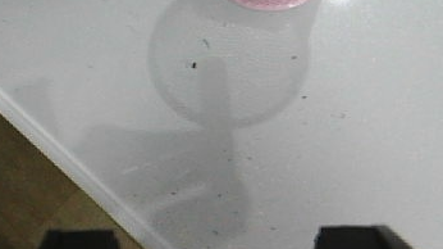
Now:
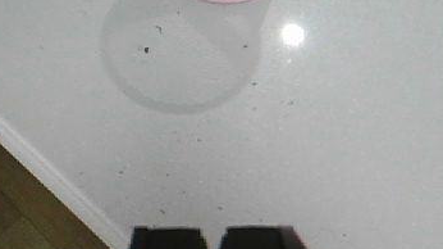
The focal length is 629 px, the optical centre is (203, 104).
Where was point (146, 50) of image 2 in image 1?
[194, 66]
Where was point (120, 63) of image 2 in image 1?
[169, 80]
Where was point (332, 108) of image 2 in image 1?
[385, 120]
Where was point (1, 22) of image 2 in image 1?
[51, 42]
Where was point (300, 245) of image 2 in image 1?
on the gripper
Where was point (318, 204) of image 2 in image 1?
[372, 222]
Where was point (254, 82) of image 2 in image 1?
[304, 95]
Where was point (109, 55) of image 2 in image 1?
[157, 72]
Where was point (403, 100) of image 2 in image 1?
out of view
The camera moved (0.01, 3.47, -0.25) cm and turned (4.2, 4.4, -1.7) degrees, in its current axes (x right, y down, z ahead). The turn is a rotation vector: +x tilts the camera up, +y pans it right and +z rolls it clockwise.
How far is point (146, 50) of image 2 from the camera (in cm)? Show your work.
Match in image 1: (194, 66)
Lens distortion: small
With the camera's turn undone = (194, 66) rotated by (-4.2, -4.4, 1.7) degrees = (146, 111)
Shift in y = 111 - 50 = 61 px
Pixels from centre = 111 - 104 = 7 px
Depth = (focal length * move down - pixels from centre * move ahead) / shift = (629 * 3.47 - 7 * (-0.25)) / 61 = (2182.63 - (-1.75)) / 61 = 2184.38 / 61 = 35.8 cm
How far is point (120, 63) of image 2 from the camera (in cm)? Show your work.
Match in image 1: (169, 80)
Lens distortion: small
With the camera's turn undone = (169, 80) rotated by (-4.2, -4.4, 1.7) degrees = (120, 124)
Shift in y = 124 - 63 = 61 px
Pixels from centre = 124 - 104 = 20 px
Depth = (focal length * move down - pixels from centre * move ahead) / shift = (629 * 3.47 - 20 * (-0.25)) / 61 = (2182.63 - (-5)) / 61 = 2187.63 / 61 = 35.9 cm
